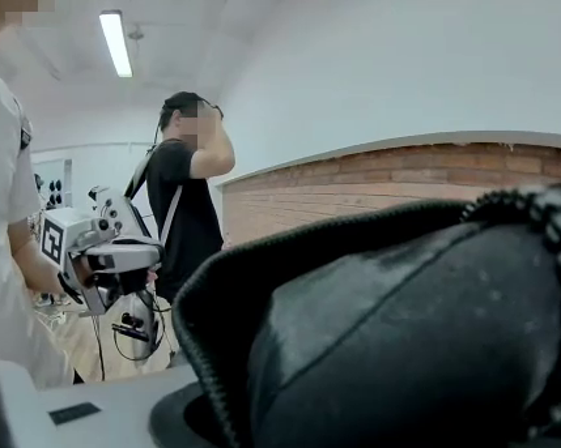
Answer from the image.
Query: Give me the depth of point <147, 127>.
Result: About 2791 millimetres.
Query: Give me the depth of point <160, 255>.
Result: About 243 millimetres.
Query: Give me the depth of point <438, 92>.
Result: About 466 millimetres.
Query: Give me the depth of point <194, 85>.
Result: About 2880 millimetres.
Query: Give me the depth of point <455, 110>.
Result: About 427 millimetres.
Query: Give me the depth of point <144, 176>.
Result: About 743 millimetres.
